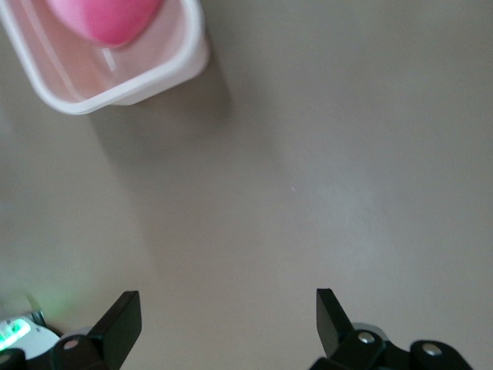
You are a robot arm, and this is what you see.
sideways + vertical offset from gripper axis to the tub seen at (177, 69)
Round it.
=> left 7 centimeters, up 18 centimeters
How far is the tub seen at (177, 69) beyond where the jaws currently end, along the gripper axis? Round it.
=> about 23 centimeters
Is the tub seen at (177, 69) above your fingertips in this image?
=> yes
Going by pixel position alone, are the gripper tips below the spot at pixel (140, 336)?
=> no
